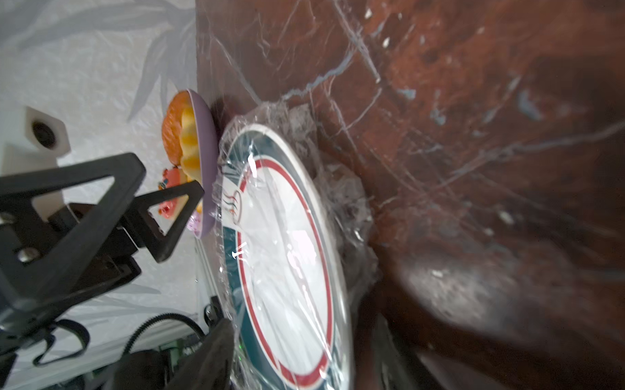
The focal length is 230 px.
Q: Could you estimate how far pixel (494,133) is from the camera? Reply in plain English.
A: 6.2 centimeters, roughly.
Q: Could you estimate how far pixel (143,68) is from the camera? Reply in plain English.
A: 39.2 centimeters, roughly.
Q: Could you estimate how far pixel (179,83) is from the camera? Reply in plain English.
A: 42.8 centimeters, roughly.
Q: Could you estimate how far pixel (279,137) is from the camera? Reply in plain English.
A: 10.8 centimeters, roughly.
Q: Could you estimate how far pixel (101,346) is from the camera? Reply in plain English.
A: 53.1 centimeters, roughly.
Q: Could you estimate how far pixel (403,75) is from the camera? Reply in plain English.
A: 8.1 centimeters, roughly.
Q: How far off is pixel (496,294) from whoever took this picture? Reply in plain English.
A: About 6.4 centimeters.
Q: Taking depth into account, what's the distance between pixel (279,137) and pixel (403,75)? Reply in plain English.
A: 5.6 centimeters or so.
